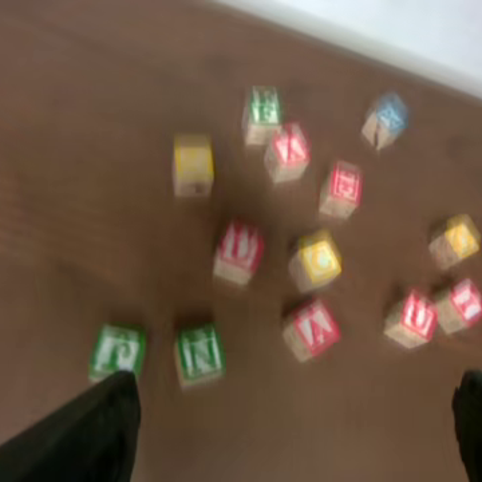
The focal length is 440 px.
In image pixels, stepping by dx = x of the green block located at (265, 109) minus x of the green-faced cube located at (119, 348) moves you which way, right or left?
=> right
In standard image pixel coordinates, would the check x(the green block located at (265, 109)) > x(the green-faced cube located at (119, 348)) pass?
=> yes
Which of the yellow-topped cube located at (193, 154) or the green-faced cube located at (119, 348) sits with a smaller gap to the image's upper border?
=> the yellow-topped cube
